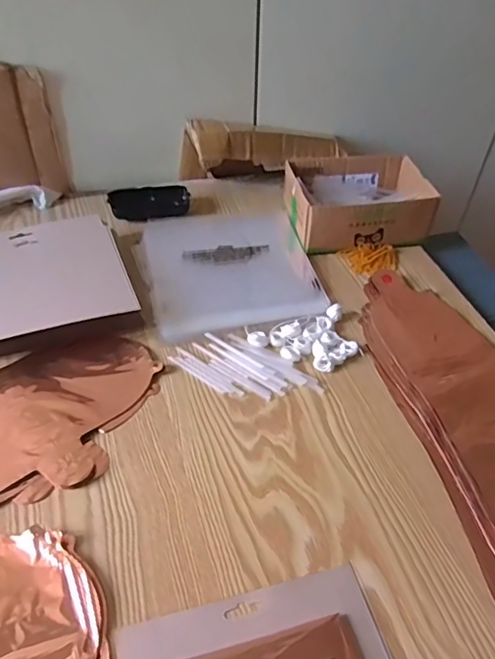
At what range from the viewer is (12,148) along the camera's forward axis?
0.765 meters

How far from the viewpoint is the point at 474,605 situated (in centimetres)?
39.6

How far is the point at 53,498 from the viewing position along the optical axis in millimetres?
461

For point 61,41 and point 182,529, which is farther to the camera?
point 61,41

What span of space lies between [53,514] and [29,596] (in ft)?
0.242

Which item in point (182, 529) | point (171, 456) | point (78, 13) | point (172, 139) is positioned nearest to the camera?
point (182, 529)

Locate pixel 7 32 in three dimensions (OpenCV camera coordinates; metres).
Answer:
(-0.281, -0.341, 0.679)

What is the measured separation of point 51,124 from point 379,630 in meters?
0.731

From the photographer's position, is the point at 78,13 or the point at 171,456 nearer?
the point at 171,456

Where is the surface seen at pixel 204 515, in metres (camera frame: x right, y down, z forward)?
(-0.037, 0.168, 0.449)

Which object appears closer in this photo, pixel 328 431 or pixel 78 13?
pixel 328 431

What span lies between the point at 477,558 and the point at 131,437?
33.7cm

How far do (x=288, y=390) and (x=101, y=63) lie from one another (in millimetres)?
495

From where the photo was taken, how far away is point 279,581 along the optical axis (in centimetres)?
40.8

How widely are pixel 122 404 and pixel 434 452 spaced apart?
31.8 centimetres

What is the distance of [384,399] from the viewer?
0.551 metres

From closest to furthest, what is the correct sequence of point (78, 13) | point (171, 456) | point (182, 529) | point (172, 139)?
1. point (182, 529)
2. point (171, 456)
3. point (78, 13)
4. point (172, 139)

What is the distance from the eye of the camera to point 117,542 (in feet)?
1.411

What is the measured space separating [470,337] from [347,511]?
28.4 centimetres

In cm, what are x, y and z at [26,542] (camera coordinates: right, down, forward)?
(-18.0, 17.7, 41.9)

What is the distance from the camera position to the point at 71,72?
2.383 feet

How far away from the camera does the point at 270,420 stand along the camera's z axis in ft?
1.726

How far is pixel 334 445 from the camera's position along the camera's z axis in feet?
1.662
